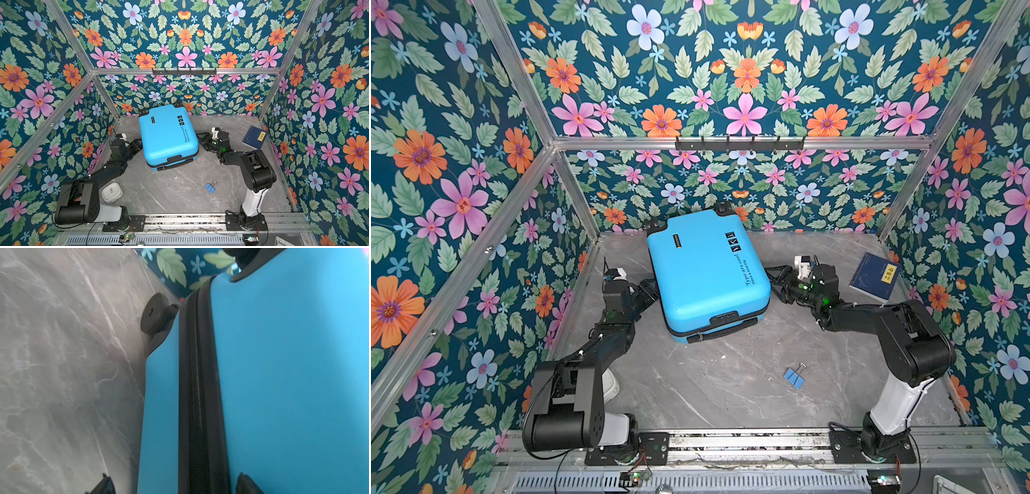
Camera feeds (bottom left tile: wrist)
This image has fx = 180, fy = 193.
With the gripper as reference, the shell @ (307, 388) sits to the right.
